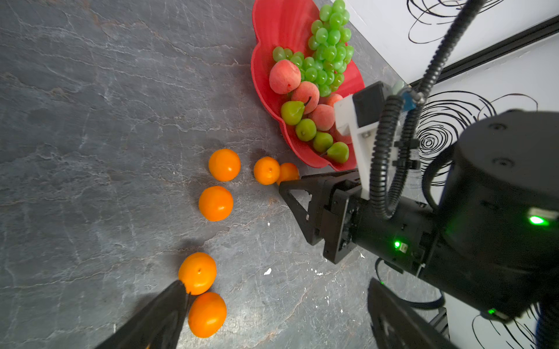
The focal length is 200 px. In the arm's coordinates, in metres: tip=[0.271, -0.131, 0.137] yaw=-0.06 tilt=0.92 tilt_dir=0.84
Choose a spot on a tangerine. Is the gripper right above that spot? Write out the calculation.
Tangerine: pixel (197, 274)
Going straight down, the gripper lands at: (203, 256)
Offset right in the image ≈ -0.006 m
Offset up in the image ≈ -0.012 m
Image right, in the arm's axes = (cos(yaw), sin(yaw)) = (cos(-0.06), sin(-0.06)) = (0.998, -0.060)
Image up, in the arm's axes = (-sin(yaw), cos(yaw)) = (0.060, 0.998)
Move = offset right * image right + offset up * image up = -0.006 * (0.998, -0.060) + (-0.012) * (0.060, 0.998) = (-0.007, -0.012) m
New position = tip + move = (0.271, -0.131) + (-0.007, -0.012) = (0.264, -0.143) m
Length of the move = sqrt((-0.007)^2 + (-0.012)^2) = 0.014 m
Lined up (within 0.02 m)? 0.014 < 0.02, so yes
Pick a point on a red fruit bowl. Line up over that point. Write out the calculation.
Red fruit bowl: pixel (272, 24)
Going straight down, the gripper lands at: (203, 256)
Offset right in the image ≈ 0.076 m
Offset up in the image ≈ 0.283 m
Image right, in the arm's axes = (cos(yaw), sin(yaw)) = (cos(-0.06), sin(-0.06)) = (0.998, -0.060)
Image up, in the arm's axes = (-sin(yaw), cos(yaw)) = (0.060, 0.998)
Move = offset right * image right + offset up * image up = 0.076 * (0.998, -0.060) + 0.283 * (0.060, 0.998) = (0.093, 0.278) m
New position = tip + move = (0.271, -0.131) + (0.093, 0.278) = (0.364, 0.147) m
Length of the move = sqrt(0.093^2 + 0.278^2) = 0.293 m
Lined up before the move (within 0.02 m)? 0.293 >= 0.02, so no
